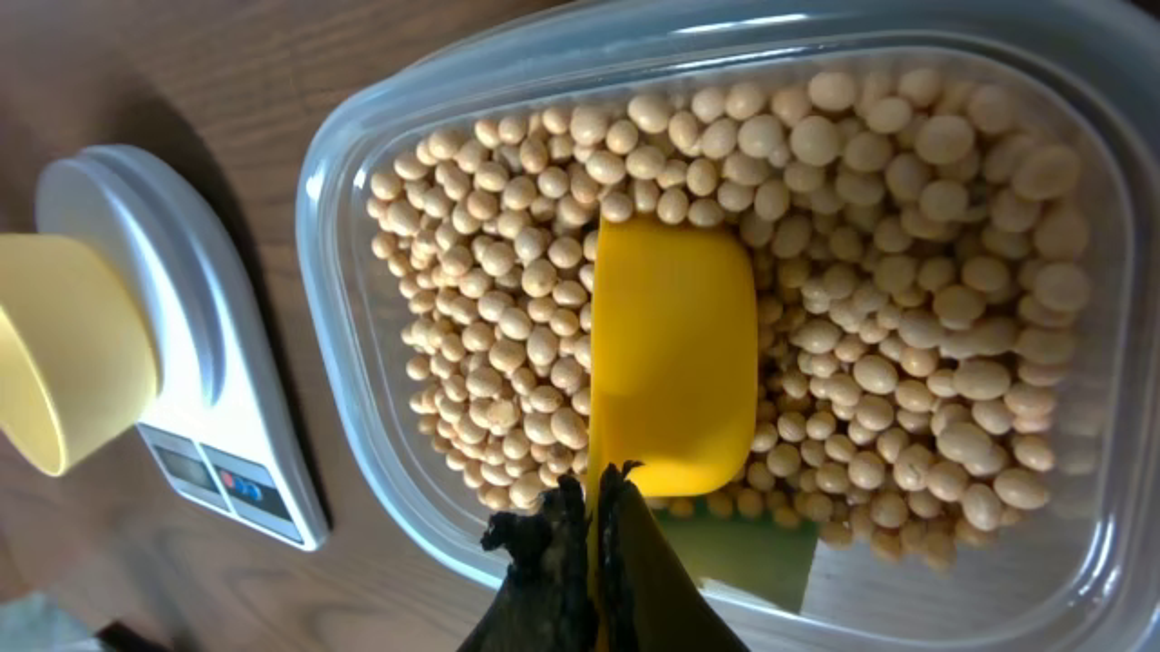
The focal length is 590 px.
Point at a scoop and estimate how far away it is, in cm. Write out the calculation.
Position in the image: (675, 297)
Opposite edges: (671, 495), (677, 227)
Apparent size = √((677 − 671)² + (495 − 227)²) = 268 px
Actual size ≈ 5.1 cm
Depth = focal length × actual size ÷ apparent size = 590 × 5.1 ÷ 268 = 11.2 cm
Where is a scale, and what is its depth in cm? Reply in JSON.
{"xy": [118, 201], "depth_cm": 25.3}
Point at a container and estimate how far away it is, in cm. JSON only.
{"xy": [1057, 591], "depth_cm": 8.8}
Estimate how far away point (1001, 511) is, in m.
0.100
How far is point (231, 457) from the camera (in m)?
0.317
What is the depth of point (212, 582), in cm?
45.7
